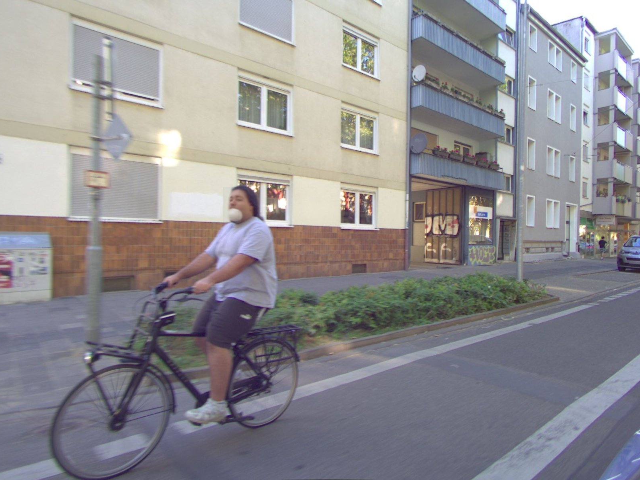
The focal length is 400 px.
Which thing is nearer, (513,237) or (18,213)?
(18,213)

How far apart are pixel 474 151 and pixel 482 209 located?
3249mm

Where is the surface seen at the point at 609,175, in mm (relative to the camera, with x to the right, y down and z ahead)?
(23399, -5029, 31417)

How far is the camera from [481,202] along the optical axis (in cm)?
2154

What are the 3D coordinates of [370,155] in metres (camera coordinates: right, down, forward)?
(1.88, -3.05, 14.73)

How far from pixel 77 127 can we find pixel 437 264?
14.7 meters

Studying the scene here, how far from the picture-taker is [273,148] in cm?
1204

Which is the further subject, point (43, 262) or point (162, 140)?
point (162, 140)

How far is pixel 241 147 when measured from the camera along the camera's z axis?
11.3m

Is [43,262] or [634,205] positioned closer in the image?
[43,262]

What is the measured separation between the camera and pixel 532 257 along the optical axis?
2356 centimetres

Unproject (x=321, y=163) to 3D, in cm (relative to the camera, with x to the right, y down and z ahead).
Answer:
(5, -246, 1319)

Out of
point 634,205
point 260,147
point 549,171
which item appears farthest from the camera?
point 634,205

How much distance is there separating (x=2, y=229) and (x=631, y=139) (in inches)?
1631

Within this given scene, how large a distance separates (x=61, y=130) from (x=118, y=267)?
3.06 m

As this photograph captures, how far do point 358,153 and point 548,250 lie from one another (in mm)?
17679

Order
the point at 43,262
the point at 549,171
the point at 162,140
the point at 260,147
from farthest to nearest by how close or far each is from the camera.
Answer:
1. the point at 549,171
2. the point at 260,147
3. the point at 162,140
4. the point at 43,262

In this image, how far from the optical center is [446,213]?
65.6ft

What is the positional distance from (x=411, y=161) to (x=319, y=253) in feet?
19.5

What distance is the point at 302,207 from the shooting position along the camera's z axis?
503 inches

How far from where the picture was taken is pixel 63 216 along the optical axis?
8.66 meters

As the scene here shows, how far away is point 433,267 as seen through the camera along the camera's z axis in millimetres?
16751

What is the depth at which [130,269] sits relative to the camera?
9.54 m
